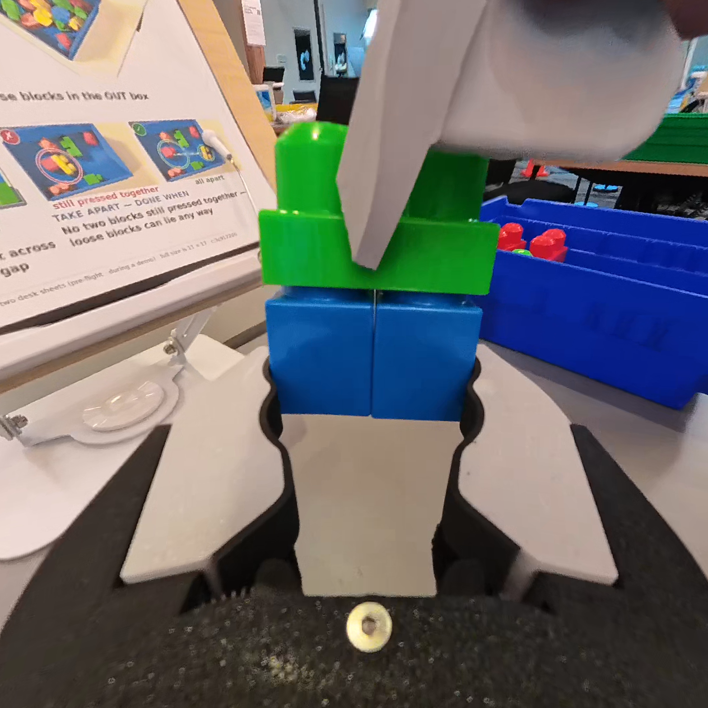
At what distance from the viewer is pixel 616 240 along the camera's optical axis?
1.393 ft

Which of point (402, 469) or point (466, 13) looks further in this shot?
point (402, 469)

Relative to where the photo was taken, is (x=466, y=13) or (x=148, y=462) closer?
(x=466, y=13)

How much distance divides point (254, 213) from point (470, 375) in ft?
0.744

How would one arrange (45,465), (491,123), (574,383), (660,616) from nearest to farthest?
(660,616)
(491,123)
(45,465)
(574,383)

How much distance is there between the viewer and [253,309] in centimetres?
49.3

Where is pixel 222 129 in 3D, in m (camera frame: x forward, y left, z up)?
(0.277, 0.092, 0.158)

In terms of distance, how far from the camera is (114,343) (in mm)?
211

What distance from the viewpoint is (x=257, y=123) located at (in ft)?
0.976

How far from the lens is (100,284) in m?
0.210

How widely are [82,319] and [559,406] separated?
0.338m

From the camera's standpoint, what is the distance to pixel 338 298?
0.107m

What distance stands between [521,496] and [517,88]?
77mm

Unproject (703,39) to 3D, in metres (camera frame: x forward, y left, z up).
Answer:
(4.007, -3.901, 3.466)

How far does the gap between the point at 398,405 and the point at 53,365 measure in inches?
7.09

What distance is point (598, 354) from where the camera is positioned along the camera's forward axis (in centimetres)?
30.9

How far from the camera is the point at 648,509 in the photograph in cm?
6.4

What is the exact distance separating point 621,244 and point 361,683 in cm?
52.5

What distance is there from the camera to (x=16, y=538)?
23.7 cm

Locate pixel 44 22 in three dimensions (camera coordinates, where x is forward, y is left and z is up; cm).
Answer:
(21.9, 16.6, 17.8)

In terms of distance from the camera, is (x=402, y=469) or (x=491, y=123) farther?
(x=402, y=469)

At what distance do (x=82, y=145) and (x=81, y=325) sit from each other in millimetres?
108

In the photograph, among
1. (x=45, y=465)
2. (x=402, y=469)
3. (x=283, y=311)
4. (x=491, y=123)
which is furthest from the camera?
(x=45, y=465)
